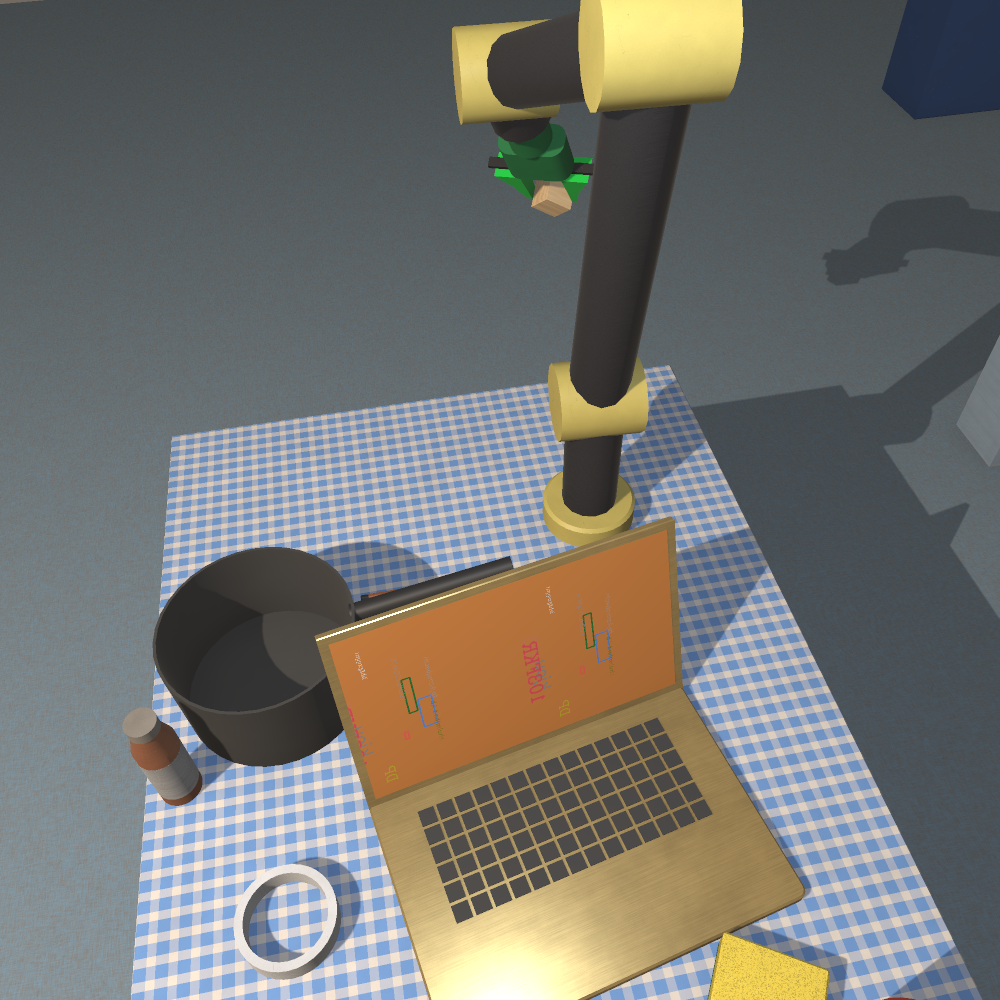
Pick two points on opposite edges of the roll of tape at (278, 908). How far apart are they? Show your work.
Actual span ≈ 9.4 cm
Opposite edges: (255, 880), (321, 962)
Span in the image = √((321 - 255)² + (962 - 880)²) = 105 px
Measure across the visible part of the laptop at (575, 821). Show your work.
Actual span ≈ 36.7 cm
Opposite edges: (493, 576), (629, 980)
Span in the image = √((629 - 493)² + (980 - 576)²) = 426 px
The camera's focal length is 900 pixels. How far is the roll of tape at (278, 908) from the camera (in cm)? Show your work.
Distance = focal length × actual span / span in the image = 900 × 9.4 / 105 = 80.6 cm
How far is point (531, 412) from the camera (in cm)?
127.3
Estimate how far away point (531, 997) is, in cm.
76.9
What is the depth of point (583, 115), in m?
3.292
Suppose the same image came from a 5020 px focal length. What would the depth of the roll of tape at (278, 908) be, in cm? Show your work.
Distance = focal length × actual span / span in the image = 5020 × 9.4 / 105 = 449.4 cm
